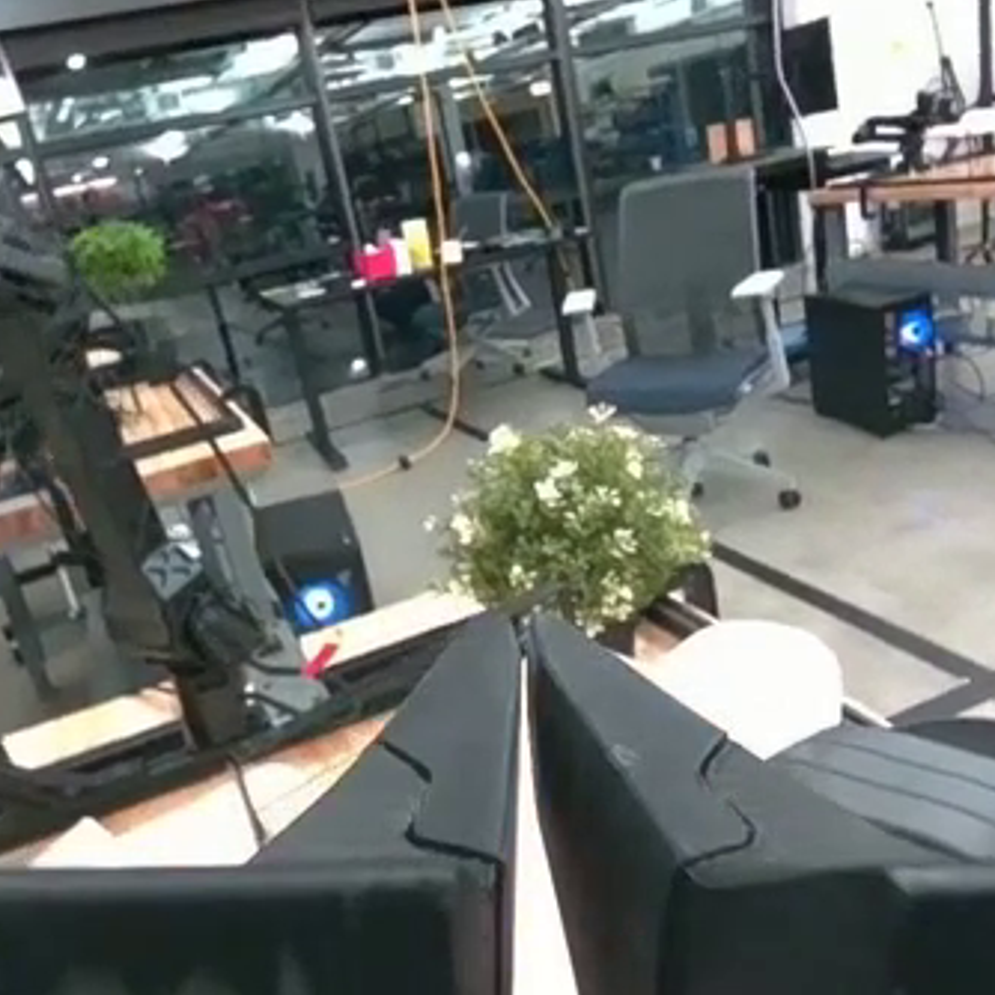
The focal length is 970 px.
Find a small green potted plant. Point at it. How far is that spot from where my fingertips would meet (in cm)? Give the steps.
Where the fingertips would meet: at (544, 650), depth ≈ 10.9 cm
Small green potted plant: at (570, 525), depth ≈ 63.6 cm
Forward = object depth - fingertip depth = 63.6 - 10.9 = 52.7 cm
Right of the fingertips ≈ 6.8 cm
Down from the fingertips ≈ 0.8 cm
Distance = √(forward² + right² + down²) = √(52.7² + 6.8² + 0.8²) = 53.1 cm
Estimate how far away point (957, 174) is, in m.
3.273
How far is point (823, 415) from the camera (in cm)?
373.9
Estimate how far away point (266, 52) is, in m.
4.627
